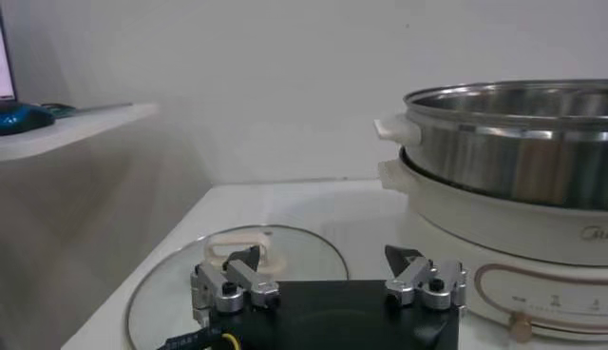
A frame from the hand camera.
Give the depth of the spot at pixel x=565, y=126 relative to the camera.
229 millimeters
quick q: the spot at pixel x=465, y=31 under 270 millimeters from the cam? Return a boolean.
false
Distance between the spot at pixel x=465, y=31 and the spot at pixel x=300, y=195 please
466 millimeters
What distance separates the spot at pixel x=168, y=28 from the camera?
644 millimeters
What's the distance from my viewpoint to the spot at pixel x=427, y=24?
611 millimeters
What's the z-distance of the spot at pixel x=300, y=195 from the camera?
673 millimeters
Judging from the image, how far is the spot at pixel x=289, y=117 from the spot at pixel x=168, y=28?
310 millimeters
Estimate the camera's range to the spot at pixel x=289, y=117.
695 millimeters
